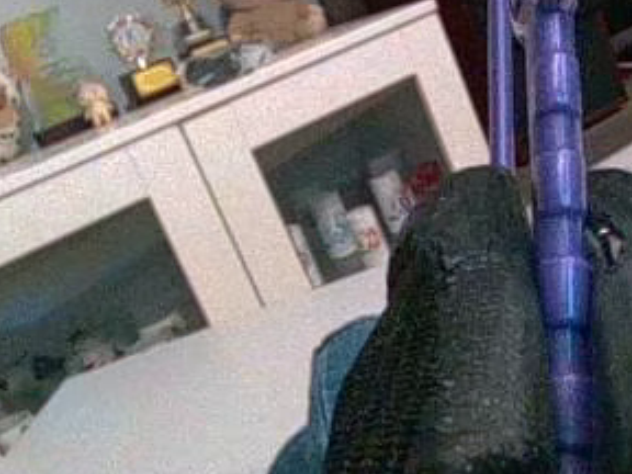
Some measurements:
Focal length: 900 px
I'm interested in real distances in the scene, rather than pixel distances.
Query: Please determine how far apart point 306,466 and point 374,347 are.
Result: 372 millimeters.
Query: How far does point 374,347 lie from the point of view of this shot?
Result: 70 millimeters.
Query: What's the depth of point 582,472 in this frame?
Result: 69 millimeters.
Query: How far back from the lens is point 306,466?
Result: 430 millimeters.
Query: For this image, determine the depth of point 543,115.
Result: 81 millimeters.
